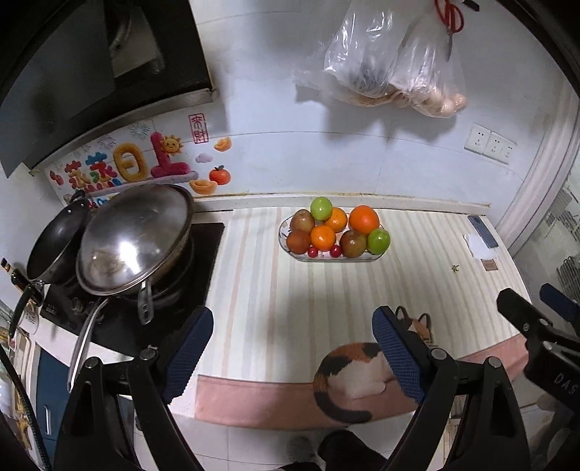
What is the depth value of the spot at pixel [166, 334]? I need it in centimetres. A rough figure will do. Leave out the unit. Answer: 39
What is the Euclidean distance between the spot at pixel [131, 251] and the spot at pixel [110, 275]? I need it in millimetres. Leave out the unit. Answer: 63
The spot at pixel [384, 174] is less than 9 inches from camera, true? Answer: no
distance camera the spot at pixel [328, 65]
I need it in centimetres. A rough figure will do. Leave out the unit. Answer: 25
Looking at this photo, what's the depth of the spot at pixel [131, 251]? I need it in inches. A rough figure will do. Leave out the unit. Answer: 13
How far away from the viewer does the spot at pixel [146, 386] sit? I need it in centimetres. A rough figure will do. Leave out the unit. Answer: 5
